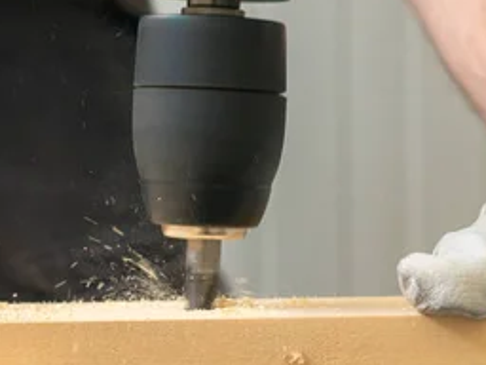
**What distance separates the drill bit at [202, 272] from the camera?
A) 29.7 cm
B) 47.5 cm
C) 76.0 cm**
C

**Can you see whether point [101, 276] or point [243, 358] is farther from the camera?
A) point [101, 276]
B) point [243, 358]**
A

**What is the distance between the camera and the drill chuck at [209, 120]?
A) 34.9 cm
B) 17.0 cm
C) 71.8 cm**
C

**Camera distance of point [249, 48]?
A) 72.3 cm
B) 34.6 cm**
A

